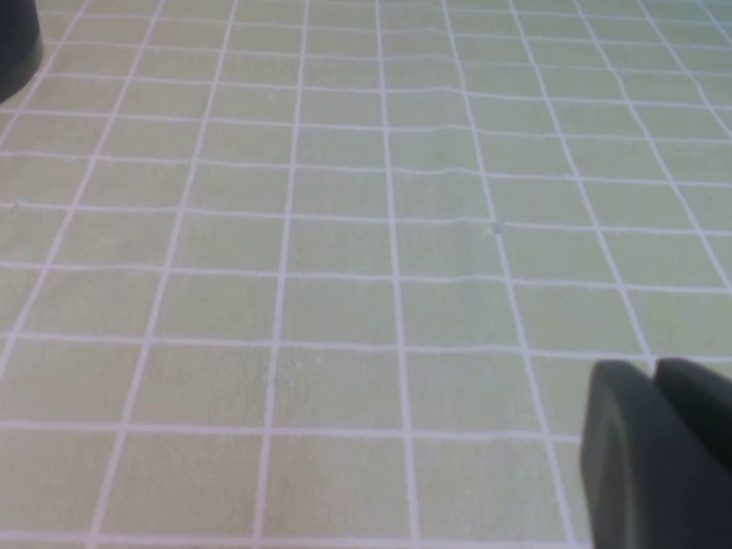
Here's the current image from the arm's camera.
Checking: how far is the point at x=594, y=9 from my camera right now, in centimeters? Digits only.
53.3
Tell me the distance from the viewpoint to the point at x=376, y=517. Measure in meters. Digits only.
0.245
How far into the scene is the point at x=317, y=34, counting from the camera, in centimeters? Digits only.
47.4
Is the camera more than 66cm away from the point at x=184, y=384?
no
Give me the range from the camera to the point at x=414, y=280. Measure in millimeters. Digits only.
324
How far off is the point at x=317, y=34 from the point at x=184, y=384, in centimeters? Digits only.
27.6
